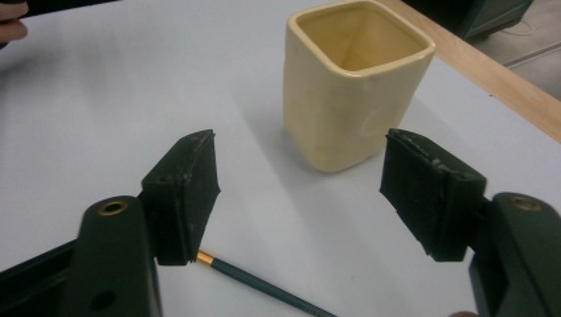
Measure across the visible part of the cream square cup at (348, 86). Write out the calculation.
True size ~ 10.1 cm
Edge pixels: (285, 54), (402, 114)
Size in the image = sqrt((402 - 285)**2 + (114 - 54)**2) = 131 px
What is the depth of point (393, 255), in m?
0.217
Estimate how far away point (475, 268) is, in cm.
7.2
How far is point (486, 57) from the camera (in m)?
0.408
